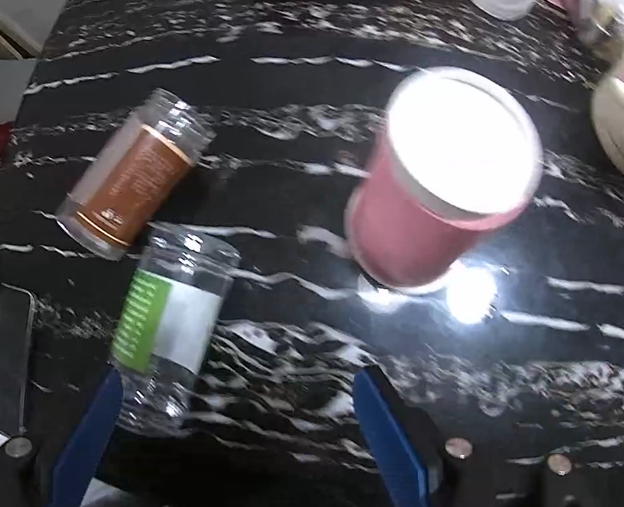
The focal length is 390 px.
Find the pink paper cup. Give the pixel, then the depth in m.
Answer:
(440, 184), 0.125 m

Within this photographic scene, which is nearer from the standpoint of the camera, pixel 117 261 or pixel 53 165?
pixel 117 261

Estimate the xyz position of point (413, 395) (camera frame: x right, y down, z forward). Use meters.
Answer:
(0.071, 0.093, 0.240)

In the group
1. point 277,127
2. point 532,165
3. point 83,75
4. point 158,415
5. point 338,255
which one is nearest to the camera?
point 532,165

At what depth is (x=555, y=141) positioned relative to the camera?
0.265 metres

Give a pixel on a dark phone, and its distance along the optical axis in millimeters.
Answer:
(2, 359), 258 millimeters

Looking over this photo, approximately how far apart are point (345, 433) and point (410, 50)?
30.2 cm

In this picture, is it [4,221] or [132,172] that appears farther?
[4,221]

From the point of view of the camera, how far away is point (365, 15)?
299 millimetres

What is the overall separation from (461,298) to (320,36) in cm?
24.0

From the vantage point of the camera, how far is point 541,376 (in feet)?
0.768

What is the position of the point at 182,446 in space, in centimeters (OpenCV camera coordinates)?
(-8.9, 14.2, 24.3)

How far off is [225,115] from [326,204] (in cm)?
11.1

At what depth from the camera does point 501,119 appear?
128 mm

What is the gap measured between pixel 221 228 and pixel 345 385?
140 mm

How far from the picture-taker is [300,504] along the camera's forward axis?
23.0 cm

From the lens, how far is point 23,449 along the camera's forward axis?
0.200 feet

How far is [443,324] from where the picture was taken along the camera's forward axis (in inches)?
9.75

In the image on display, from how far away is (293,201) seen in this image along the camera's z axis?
27.1 cm
